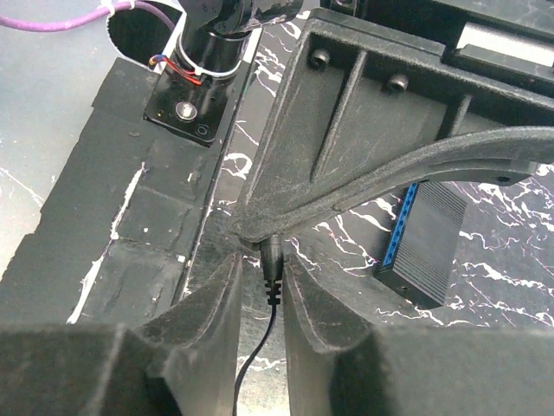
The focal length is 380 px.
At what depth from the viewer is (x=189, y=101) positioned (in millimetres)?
364

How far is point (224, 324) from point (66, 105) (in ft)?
1.027

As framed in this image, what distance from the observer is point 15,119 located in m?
0.296

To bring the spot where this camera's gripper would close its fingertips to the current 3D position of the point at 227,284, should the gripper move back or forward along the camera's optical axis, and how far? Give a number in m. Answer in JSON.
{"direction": "back", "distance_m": 0.044}

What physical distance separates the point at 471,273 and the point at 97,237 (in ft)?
1.304

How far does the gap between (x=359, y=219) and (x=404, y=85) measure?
279 mm

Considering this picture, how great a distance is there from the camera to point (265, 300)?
12.80 inches

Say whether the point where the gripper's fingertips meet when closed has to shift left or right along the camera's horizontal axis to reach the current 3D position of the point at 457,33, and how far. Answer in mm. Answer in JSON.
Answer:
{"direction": "right", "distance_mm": 64}

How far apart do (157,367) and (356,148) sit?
4.45 inches

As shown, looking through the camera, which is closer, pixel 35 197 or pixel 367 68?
pixel 367 68

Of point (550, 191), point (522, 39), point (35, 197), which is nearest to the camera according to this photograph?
point (522, 39)

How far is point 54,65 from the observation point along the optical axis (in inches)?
12.88

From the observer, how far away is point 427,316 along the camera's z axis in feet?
1.273

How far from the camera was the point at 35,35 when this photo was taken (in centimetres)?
33.0

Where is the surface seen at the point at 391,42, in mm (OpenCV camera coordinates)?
(38, -55, 126)

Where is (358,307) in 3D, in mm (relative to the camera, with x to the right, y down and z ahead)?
(78, 95, 360)

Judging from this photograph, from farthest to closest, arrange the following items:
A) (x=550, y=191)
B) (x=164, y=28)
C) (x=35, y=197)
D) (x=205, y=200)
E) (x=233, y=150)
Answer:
1. (x=550, y=191)
2. (x=164, y=28)
3. (x=233, y=150)
4. (x=205, y=200)
5. (x=35, y=197)

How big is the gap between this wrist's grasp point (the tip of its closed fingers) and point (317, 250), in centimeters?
22.2

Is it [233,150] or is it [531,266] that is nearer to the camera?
[233,150]

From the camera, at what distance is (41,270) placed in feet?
0.865

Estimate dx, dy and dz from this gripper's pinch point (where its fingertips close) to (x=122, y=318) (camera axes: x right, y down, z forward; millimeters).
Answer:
(-110, 62, 128)

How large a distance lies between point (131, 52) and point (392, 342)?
15.75 inches

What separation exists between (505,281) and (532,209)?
142mm

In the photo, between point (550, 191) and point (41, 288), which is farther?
point (550, 191)

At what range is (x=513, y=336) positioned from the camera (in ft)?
0.112

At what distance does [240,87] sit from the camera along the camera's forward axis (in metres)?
0.404

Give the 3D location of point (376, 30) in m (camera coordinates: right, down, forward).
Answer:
(0.034, -0.059, 0.127)
